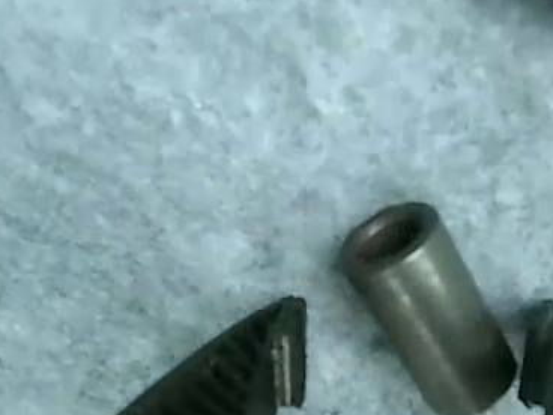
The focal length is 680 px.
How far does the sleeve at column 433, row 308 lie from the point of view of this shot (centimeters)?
10.8 cm.
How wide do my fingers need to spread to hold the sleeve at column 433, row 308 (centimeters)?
1.7 cm.
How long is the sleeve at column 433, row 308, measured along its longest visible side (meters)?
0.038 m.
